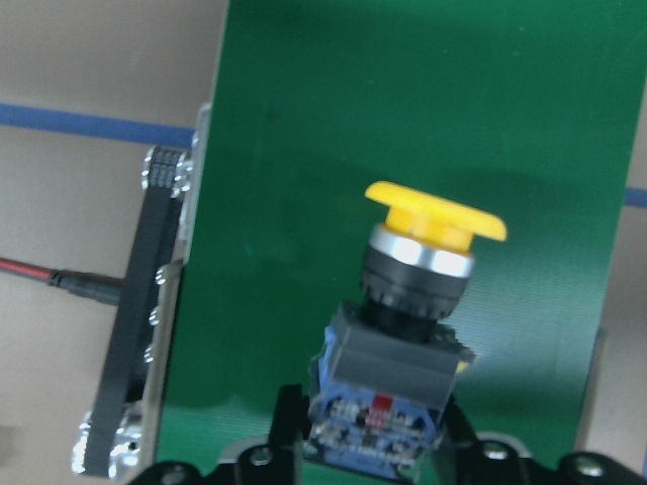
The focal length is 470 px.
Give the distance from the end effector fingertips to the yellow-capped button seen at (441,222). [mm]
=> 76
